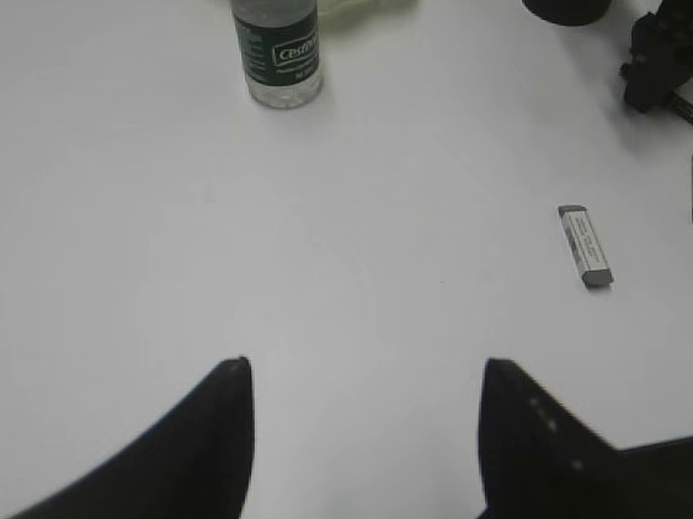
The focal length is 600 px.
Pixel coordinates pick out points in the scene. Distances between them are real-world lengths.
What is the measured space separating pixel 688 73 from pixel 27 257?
458 mm

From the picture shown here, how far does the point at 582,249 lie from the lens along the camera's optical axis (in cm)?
39.0

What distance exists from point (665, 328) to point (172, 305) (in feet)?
0.99

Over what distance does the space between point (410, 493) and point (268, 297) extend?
0.463 feet

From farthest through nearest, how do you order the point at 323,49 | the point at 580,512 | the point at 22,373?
the point at 323,49
the point at 22,373
the point at 580,512

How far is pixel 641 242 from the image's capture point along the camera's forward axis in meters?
0.40

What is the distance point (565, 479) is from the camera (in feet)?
0.26

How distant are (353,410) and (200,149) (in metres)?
0.22

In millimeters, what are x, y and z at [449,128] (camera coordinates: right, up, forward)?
(78, 99, 454)

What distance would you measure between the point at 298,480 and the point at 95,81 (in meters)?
0.34

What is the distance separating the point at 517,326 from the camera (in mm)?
370

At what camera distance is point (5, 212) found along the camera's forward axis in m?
0.41

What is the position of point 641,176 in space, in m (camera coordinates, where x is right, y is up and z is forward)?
(0.210, 0.059, 0.431)

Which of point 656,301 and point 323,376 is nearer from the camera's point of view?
point 323,376

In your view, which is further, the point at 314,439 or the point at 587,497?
the point at 314,439

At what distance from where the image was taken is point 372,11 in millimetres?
523

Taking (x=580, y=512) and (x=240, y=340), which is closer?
(x=580, y=512)

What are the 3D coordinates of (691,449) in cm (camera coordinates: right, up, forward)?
(18.8, -10.4, 33.5)

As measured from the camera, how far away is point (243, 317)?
0.37 meters

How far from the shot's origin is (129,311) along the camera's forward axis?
14.72 inches

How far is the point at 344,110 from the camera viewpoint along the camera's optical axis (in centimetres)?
46.3

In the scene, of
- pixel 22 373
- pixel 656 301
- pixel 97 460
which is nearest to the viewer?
pixel 97 460

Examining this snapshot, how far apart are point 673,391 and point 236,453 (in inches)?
12.66
